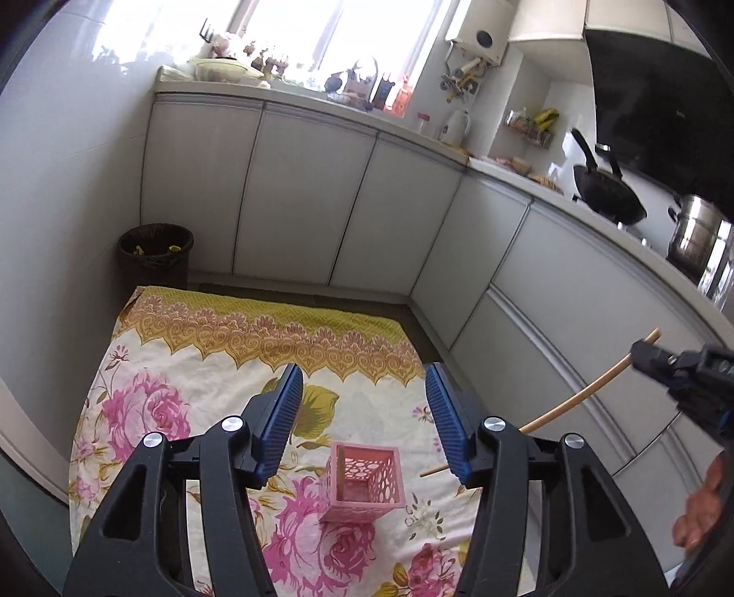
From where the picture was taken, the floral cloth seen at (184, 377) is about 35.2 cm away.
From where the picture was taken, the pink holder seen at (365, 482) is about 32.3 cm away.
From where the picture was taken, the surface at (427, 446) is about 41.1 cm away.
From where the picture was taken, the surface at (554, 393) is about 61.7 cm away.
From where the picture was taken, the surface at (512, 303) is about 80.2 cm away.
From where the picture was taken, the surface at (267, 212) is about 91.2 cm away.
